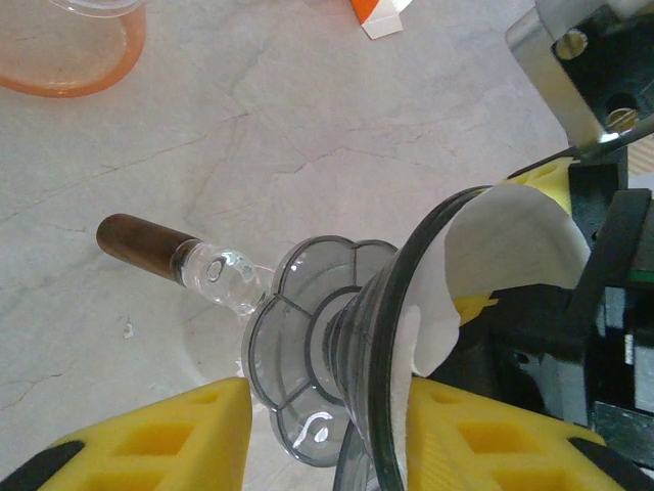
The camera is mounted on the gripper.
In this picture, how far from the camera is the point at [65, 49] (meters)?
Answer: About 0.221 m.
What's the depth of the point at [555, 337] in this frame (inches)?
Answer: Around 3.4 in.
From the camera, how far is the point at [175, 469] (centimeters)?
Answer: I'd estimate 5.6 cm.
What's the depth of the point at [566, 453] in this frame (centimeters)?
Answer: I'd estimate 5.9 cm.
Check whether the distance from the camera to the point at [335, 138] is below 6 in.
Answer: no
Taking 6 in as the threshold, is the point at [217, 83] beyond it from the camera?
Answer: yes
